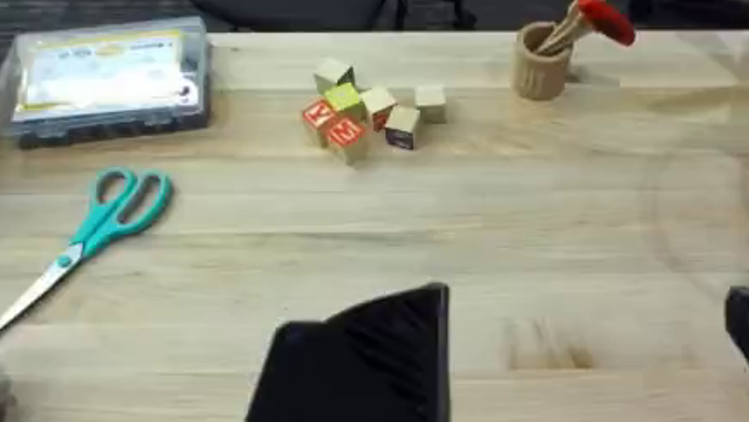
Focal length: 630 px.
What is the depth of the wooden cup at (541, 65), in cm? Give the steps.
Physical size ≈ 7.8 cm
Endpoints: (538, 99), (545, 22)
Apparent size = √((545 - 538)² + (99 - 22)²) = 77 px
Distance = focal length · physical size / apparent size = 630 · 7.8 / 77 = 63.8 cm
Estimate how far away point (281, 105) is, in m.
0.68
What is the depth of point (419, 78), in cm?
69.8
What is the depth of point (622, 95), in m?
0.69
